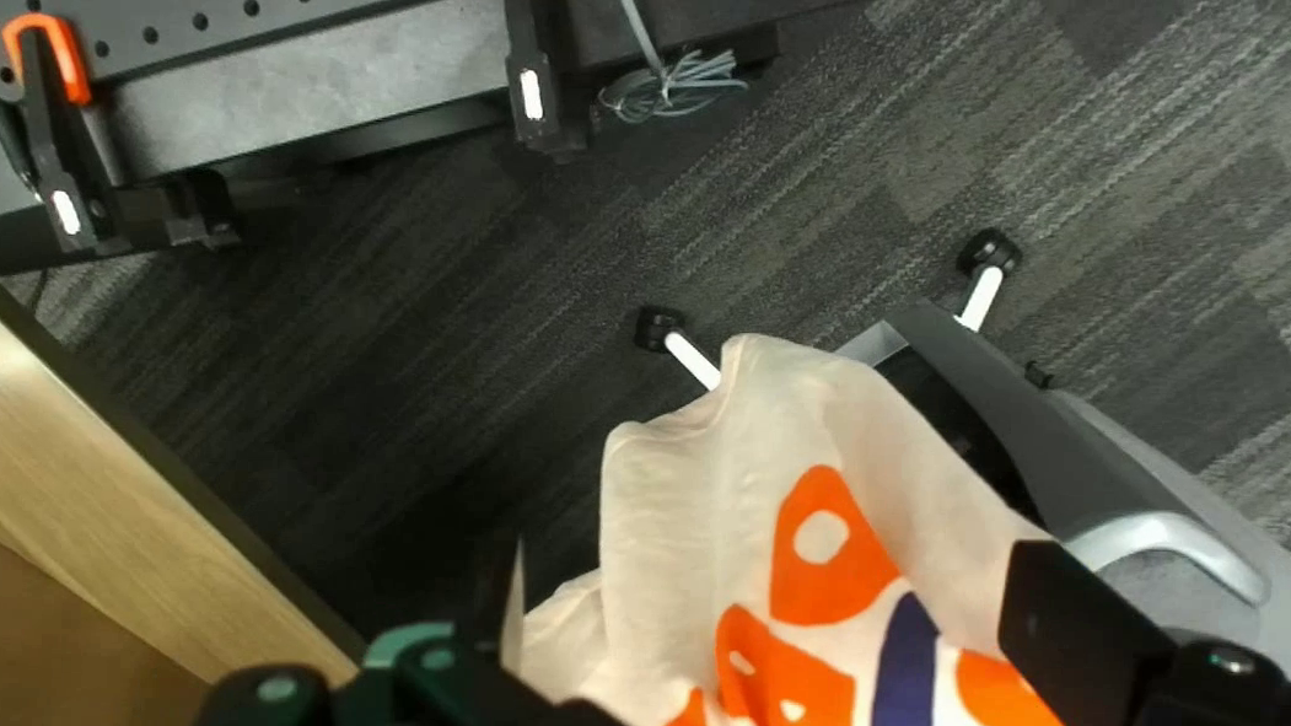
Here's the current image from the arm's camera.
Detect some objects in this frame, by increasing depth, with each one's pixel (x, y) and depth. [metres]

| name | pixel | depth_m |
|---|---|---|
| orange clamp | [73, 70] | 0.409 |
| gray cable bundle | [687, 86] | 0.772 |

